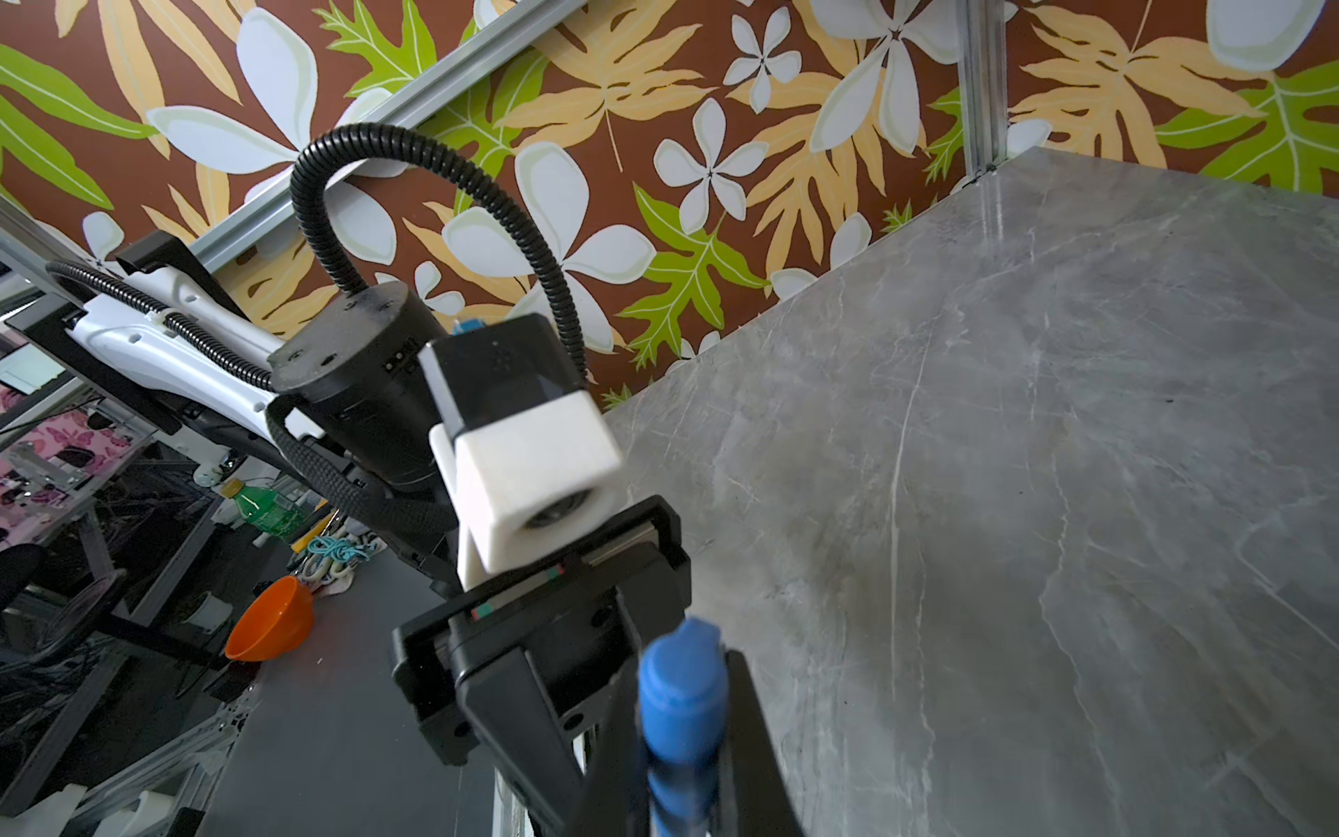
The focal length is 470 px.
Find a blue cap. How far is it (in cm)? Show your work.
Pixel: (681, 678)
Edges: (639, 691), (727, 691)
Size in the image = 727 − 639 = 88 px
True size ≈ 1.3 cm
Depth = focal length × true size ÷ size in the image = 470 × 1.3 ÷ 88 = 6.9 cm
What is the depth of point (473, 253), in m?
0.591
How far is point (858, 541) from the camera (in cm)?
39.1
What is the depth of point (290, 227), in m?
0.528
